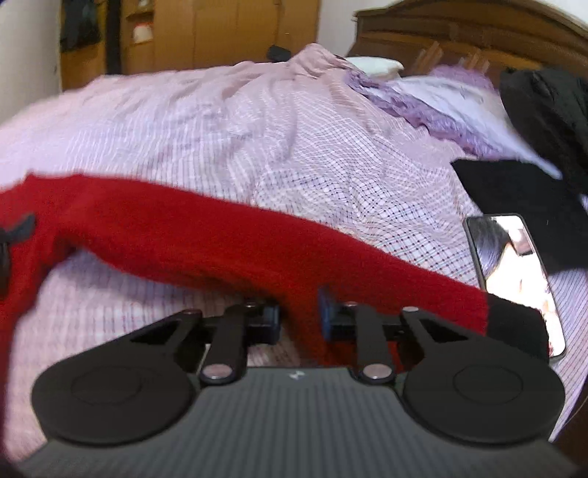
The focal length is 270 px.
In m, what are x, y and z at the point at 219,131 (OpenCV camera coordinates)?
(-0.119, -0.147, 0.386)

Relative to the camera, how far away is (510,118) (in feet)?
1.274

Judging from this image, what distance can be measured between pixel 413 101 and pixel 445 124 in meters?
0.109

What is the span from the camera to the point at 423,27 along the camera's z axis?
0.928 metres

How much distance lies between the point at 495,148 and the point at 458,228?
327 mm

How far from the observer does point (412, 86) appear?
0.604 m

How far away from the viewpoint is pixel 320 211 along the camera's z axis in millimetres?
248

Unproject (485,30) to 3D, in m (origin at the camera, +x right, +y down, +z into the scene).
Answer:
(0.695, -0.740, 0.637)

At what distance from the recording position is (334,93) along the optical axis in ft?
1.829

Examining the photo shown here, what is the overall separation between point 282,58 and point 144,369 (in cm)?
262.7

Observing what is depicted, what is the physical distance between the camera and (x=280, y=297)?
0.402 ft

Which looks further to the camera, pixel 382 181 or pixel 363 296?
pixel 382 181

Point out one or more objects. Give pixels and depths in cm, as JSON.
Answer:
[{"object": "phone", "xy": [515, 272], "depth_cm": 17.5}, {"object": "wooden headboard", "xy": [477, 33], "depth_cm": 67.3}]

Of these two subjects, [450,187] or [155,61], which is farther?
[155,61]

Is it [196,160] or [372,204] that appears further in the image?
[196,160]

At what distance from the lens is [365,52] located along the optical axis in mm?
1332

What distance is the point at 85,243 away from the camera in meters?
0.142

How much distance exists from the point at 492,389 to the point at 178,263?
136mm
